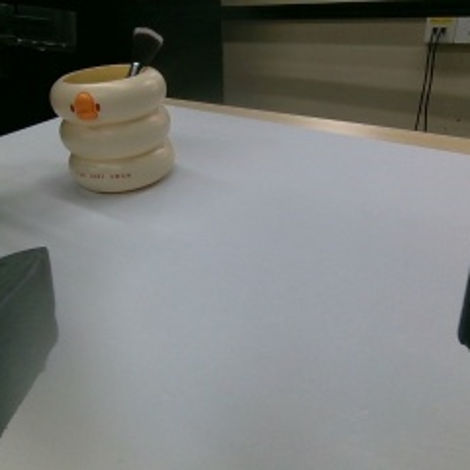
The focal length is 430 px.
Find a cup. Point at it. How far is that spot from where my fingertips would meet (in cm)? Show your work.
Where the fingertips would meet: pixel (252, 259), depth ≈ 11.2 cm
Cup: pixel (104, 102), depth ≈ 34.4 cm
Forward = object depth - fingertip depth = 34.4 - 11.2 = 23.2 cm
Right of the fingertips ≈ -10.1 cm
Down from the fingertips ≈ -11.3 cm
Total distance = √(forward² + right² + down²) = √(23.2² + (-10.1)² + (-11.3)²) = 27.7 cm
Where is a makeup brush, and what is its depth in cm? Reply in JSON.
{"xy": [147, 40], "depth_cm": 38.2}
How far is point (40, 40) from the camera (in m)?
0.32
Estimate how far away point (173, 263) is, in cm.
29.3
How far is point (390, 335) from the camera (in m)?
0.22
